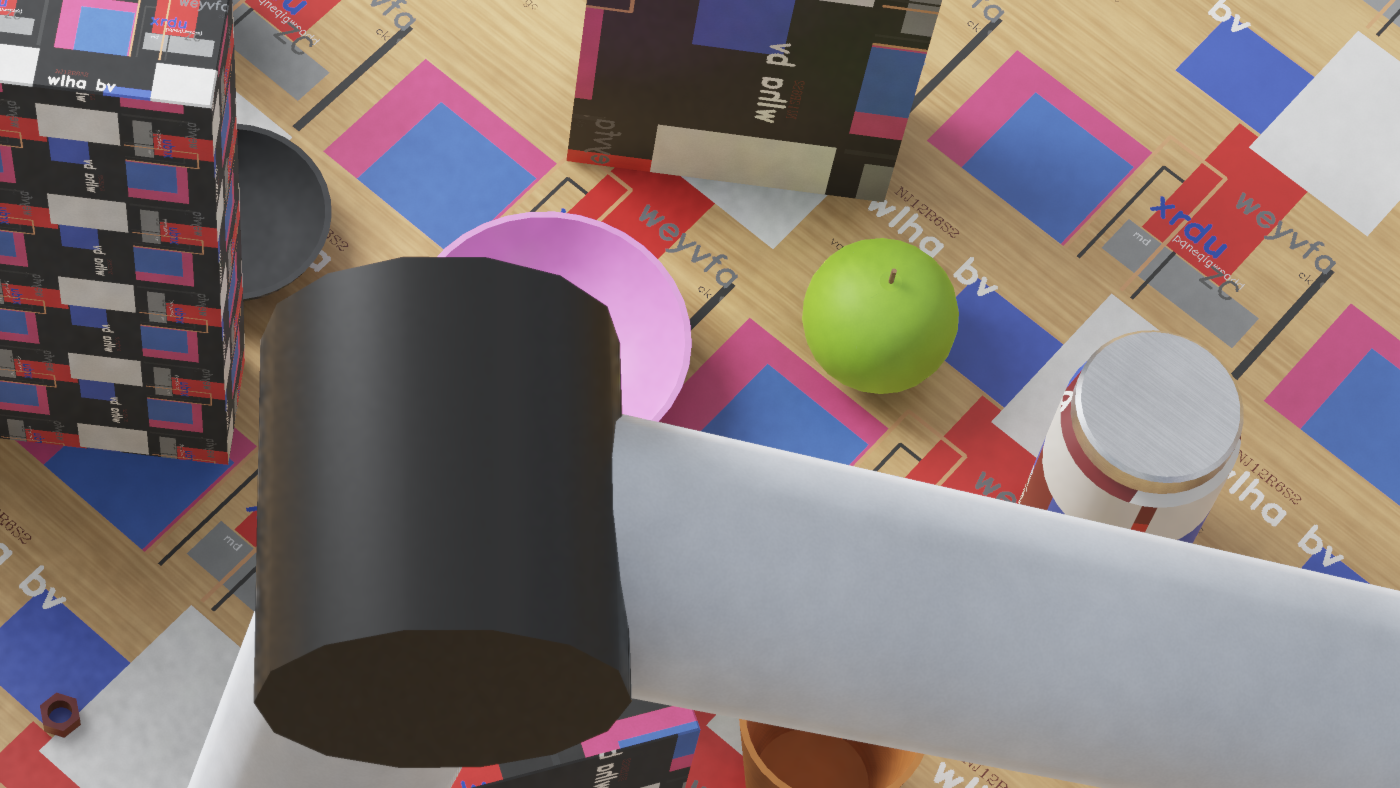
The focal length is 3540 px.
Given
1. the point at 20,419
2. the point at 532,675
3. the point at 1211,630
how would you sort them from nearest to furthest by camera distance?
the point at 532,675, the point at 1211,630, the point at 20,419

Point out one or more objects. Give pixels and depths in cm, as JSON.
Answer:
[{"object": "jar", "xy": [1141, 437], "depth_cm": 151.5}]

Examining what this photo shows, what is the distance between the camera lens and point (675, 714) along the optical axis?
1.366m

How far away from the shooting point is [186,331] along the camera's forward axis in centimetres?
150.3

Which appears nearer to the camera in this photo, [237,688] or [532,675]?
[532,675]

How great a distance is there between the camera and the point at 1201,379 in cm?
153.1

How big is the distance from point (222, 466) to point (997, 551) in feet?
2.415

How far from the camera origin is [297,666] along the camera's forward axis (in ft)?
2.822

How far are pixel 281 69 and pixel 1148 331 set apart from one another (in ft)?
1.487

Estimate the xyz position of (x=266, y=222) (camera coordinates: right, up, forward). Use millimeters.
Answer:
(-205, 81, 1671)

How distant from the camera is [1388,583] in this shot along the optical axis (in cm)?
164.8

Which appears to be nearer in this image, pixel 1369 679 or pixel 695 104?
pixel 1369 679

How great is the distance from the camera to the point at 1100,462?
1516 mm

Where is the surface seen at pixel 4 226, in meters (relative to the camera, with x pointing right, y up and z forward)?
(-0.282, 0.068, 1.435)

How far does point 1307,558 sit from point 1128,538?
694 mm

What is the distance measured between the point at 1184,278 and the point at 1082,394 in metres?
0.209

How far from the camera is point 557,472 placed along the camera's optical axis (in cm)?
87.4

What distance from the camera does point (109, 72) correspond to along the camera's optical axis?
1.342 m
